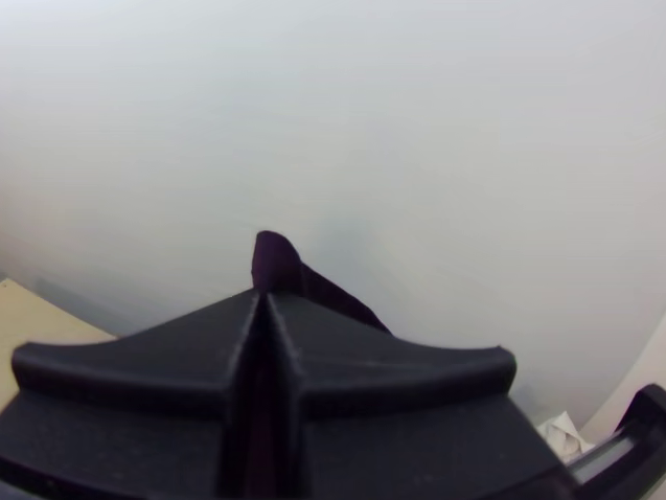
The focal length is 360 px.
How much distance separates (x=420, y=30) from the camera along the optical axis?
0.406 meters

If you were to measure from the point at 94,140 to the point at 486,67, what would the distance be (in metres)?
0.676

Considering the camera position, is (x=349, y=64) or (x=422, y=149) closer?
(x=349, y=64)

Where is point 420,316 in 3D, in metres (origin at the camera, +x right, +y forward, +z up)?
(0.155, 0.609, -0.117)

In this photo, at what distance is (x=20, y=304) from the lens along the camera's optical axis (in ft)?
1.788

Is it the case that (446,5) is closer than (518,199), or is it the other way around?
(446,5)

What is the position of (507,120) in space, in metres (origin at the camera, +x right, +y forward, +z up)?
(0.257, 0.446, 0.170)

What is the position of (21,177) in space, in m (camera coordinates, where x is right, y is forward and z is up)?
(-0.739, 0.607, 0.153)

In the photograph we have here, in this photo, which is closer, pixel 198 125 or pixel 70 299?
pixel 198 125

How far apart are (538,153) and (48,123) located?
0.906 meters

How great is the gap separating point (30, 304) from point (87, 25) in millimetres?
591

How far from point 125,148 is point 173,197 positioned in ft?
0.420

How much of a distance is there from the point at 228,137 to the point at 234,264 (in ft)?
0.729

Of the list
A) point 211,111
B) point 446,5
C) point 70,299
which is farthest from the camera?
point 70,299

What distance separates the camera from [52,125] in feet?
1.753

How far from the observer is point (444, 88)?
0.439 m

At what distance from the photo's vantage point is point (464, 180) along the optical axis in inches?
19.47

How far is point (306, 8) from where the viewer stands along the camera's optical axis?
0.408 metres

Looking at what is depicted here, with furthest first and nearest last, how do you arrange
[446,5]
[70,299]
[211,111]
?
1. [70,299]
2. [211,111]
3. [446,5]

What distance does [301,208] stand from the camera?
1.794ft

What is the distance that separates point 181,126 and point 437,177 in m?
0.403

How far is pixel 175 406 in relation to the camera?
0.122ft

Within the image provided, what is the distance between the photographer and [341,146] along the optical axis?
0.495m
